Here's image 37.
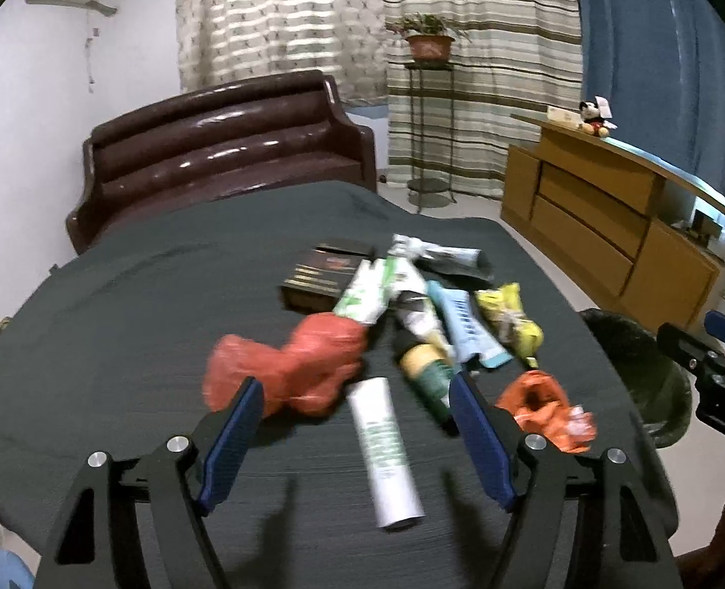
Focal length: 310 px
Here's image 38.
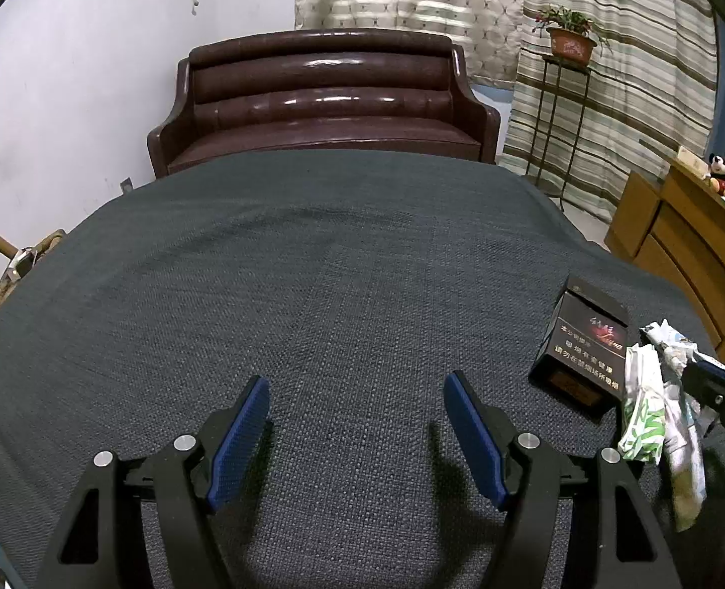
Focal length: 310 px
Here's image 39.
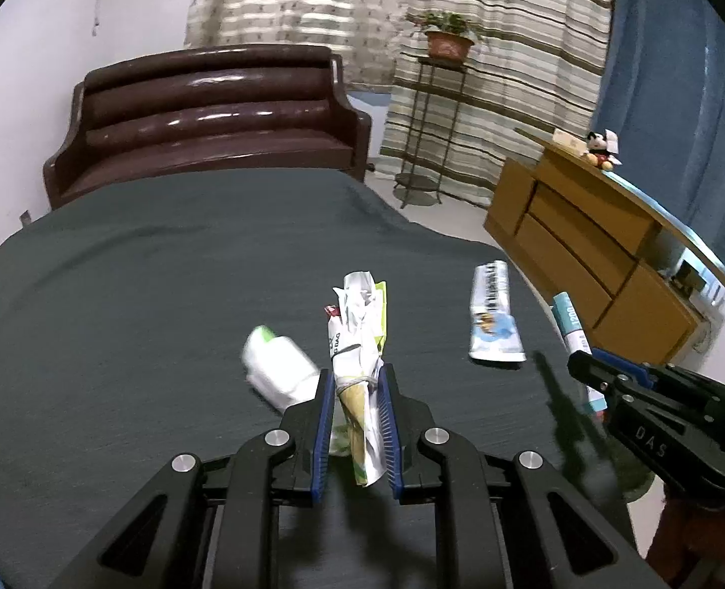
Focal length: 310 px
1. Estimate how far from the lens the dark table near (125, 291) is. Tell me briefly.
20.3 centimetres.
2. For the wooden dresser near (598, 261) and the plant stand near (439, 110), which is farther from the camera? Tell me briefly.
Probably the plant stand.
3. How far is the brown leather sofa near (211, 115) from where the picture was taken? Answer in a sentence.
The depth is 141.9 centimetres.
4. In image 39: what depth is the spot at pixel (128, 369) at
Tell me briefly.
Looks like 15.4 centimetres.
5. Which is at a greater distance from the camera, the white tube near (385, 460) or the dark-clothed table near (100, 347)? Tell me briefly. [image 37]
The dark-clothed table, by depth.
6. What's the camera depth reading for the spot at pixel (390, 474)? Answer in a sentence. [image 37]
It's 12.5 centimetres away.
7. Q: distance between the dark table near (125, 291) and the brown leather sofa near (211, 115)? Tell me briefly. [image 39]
173.8 centimetres
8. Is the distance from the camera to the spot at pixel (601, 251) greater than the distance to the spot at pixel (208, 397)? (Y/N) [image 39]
Y.
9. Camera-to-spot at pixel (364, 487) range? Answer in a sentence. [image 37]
That's 12.9 centimetres.
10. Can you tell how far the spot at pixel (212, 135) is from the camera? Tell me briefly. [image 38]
Estimated at 147.8 centimetres.
